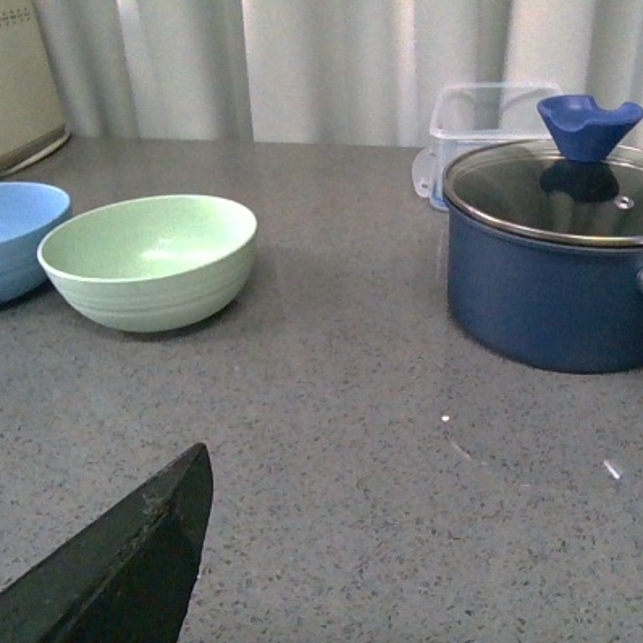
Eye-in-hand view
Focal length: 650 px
### Tell me which way, left or right, the TCP should go for the bowl seen at <146, 262>.
left

### What is the depth value of the bowl seen at <146, 262>?
46.1 centimeters

